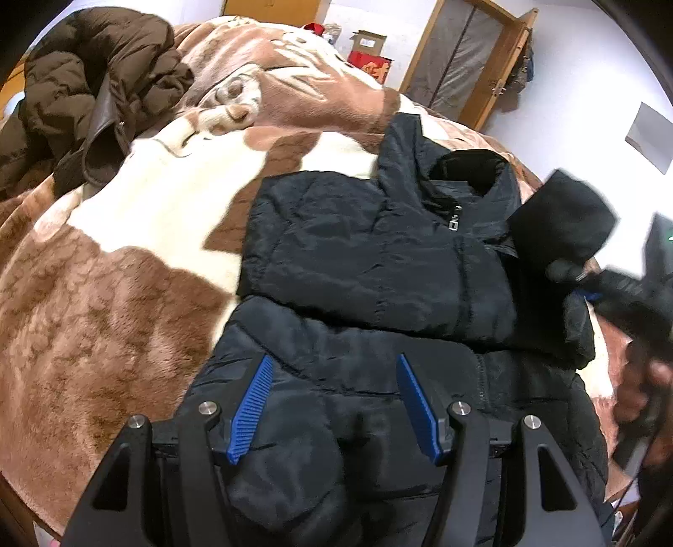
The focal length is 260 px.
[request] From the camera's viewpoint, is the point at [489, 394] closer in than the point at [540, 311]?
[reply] Yes.
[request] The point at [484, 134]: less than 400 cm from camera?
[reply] Yes.
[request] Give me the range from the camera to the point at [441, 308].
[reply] 21.4 cm.
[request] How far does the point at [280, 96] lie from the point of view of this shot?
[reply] 40.7 cm.
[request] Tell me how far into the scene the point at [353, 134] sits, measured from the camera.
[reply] 43.6 cm.
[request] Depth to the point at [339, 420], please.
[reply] 14.6 cm.
